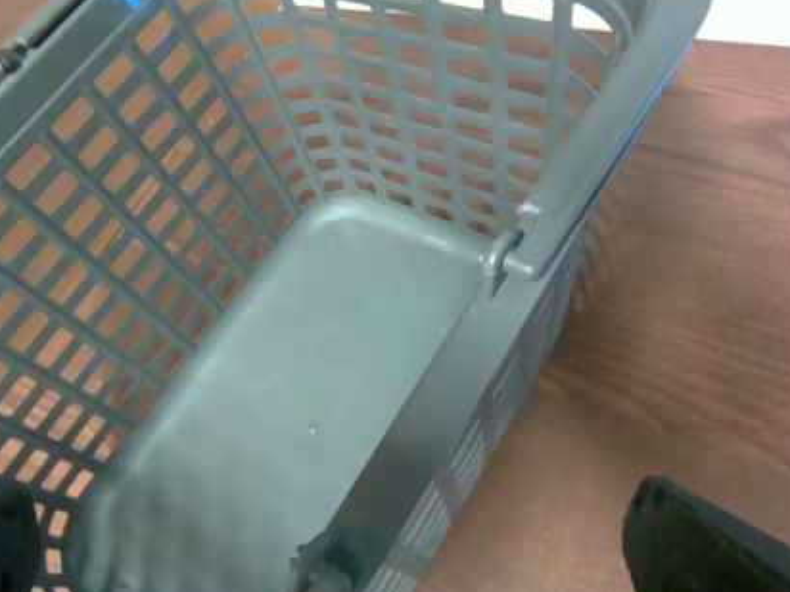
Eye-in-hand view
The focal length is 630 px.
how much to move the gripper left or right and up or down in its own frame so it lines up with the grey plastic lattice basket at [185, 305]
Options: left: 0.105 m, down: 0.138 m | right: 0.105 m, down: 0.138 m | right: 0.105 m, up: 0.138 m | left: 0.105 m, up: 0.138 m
left: 0.105 m, down: 0.138 m
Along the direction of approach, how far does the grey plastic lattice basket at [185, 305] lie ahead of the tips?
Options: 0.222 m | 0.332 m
0.332 m
